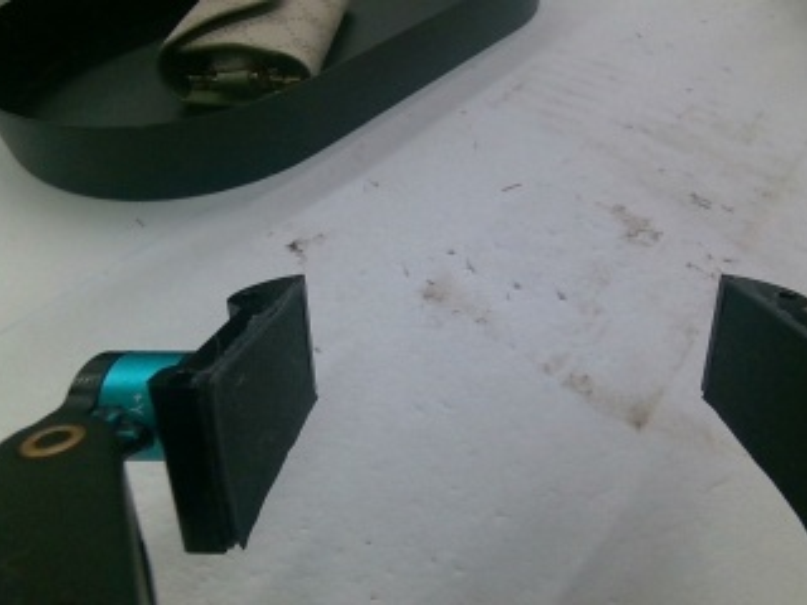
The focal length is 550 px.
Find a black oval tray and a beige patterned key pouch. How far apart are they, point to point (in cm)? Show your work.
Black oval tray: pixel (84, 112), depth ≈ 23.1 cm
Beige patterned key pouch: pixel (243, 46), depth ≈ 21.9 cm
Difference in the image plane ≈ 7.6 cm
Depth difference = 23.1 - 21.9 = 1.2 cm
Distance = √(difference in the image plane² + depth difference²) = √(7.6² + 1.2²) = 7.7 cm
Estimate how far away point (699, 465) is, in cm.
13.6
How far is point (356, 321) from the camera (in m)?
0.163
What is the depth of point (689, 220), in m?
0.196
